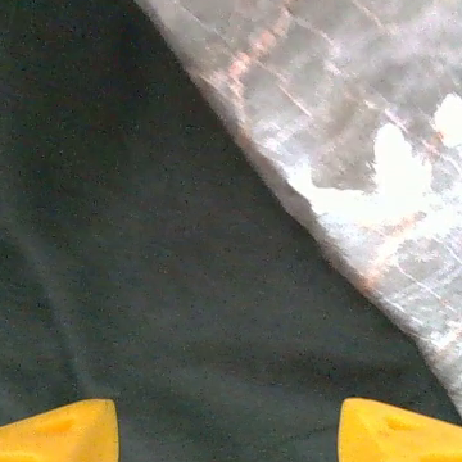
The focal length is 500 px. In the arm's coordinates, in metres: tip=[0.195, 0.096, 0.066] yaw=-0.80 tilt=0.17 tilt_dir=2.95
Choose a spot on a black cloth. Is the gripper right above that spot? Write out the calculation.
Black cloth: pixel (45, 231)
Spot straight below the gripper: (254, 260)
Offset right in the image ≈ -0.058 m
Offset up in the image ≈ 0.006 m
Image right, in the arm's axes = (cos(yaw), sin(yaw)) = (cos(-0.80), sin(-0.80)) = (0.697, -0.717)
Image up, in the arm's axes = (-sin(yaw), cos(yaw)) = (0.717, 0.697)
Move = offset right × image right + offset up × image up = -0.058 × (0.697, -0.717) + 0.006 × (0.717, 0.697) = (-0.036, 0.046) m
Goal = tip + move = (0.195, 0.096) + (-0.036, 0.046) = (0.159, 0.142) m
Distance to move = √((-0.036)² + 0.046²) = 0.058 m
Lined up (within 0.02 m)? 0.058 ≥ 0.02, so no
